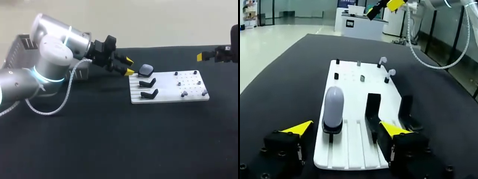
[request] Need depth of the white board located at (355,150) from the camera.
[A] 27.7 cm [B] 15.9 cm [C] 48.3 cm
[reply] B
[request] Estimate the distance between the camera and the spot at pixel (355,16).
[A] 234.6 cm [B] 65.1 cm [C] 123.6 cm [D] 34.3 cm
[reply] A
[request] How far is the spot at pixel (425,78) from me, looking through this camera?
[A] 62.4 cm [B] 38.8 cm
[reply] B
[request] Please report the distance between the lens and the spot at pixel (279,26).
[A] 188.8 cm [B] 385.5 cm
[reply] B
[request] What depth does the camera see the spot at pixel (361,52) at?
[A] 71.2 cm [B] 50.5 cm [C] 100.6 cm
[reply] B
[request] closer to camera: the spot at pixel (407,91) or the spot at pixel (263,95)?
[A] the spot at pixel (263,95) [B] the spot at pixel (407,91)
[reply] A
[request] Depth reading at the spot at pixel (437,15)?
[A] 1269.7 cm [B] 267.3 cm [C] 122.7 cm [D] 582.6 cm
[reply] B
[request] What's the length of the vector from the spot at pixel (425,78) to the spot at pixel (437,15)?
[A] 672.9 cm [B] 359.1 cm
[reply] B
